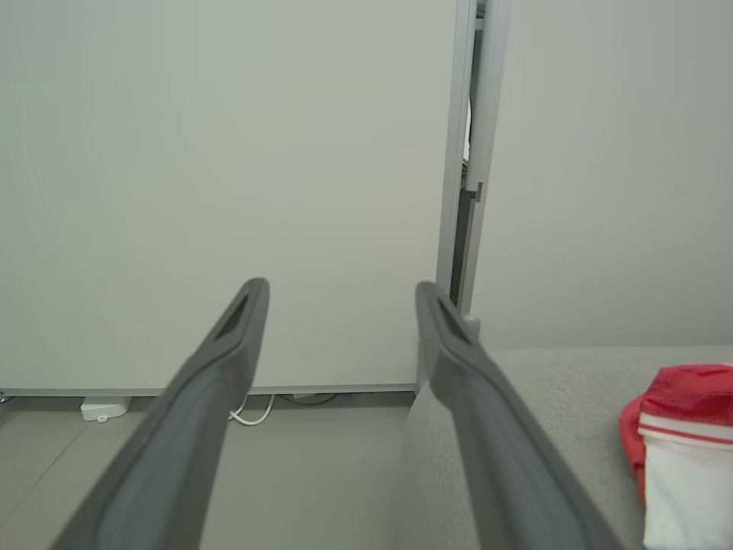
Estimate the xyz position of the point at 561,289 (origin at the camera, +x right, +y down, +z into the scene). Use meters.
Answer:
(0.379, 0.029, 0.746)

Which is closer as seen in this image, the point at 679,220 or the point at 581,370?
the point at 581,370

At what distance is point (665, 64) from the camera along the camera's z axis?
0.593m

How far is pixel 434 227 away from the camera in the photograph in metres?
0.681

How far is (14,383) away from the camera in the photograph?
0.749 meters

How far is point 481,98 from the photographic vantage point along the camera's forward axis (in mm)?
605

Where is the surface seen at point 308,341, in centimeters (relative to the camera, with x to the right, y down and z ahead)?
(-12.1, 13.4, 75.3)

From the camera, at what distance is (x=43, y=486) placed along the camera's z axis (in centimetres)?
62.8

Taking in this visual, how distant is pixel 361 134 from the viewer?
0.610m

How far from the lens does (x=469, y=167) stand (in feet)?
2.133

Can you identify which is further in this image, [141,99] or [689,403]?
[141,99]

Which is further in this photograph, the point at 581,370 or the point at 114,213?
the point at 114,213

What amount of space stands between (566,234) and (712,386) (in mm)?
492

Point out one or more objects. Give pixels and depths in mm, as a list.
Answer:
- clothing (722, 428): 247 mm
- seat (547, 382): 387 mm

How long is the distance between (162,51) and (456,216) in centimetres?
54.6

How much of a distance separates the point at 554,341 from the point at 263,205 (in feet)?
2.115

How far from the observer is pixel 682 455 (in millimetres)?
243

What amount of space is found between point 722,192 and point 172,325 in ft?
3.488
